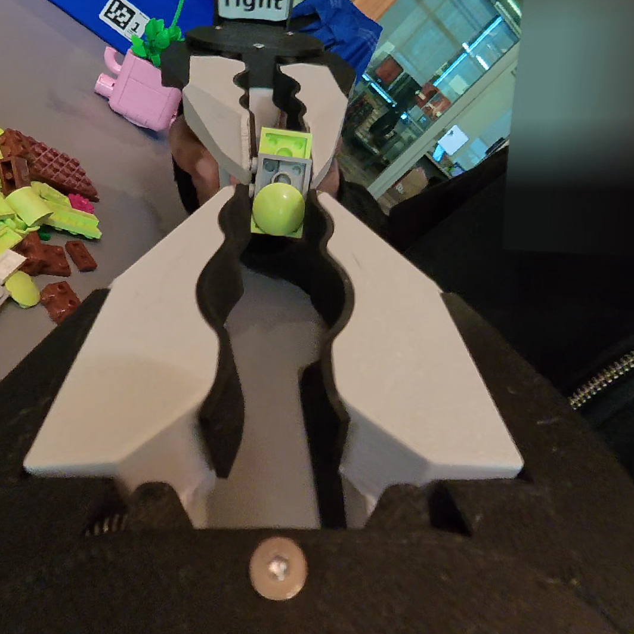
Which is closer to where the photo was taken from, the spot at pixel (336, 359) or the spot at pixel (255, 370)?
spot at pixel (336, 359)
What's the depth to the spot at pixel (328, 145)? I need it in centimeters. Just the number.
16.4
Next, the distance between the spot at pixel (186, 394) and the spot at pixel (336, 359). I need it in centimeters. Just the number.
2.5
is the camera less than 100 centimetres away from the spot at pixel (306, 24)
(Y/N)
N.
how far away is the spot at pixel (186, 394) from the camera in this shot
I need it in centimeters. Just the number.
7.5
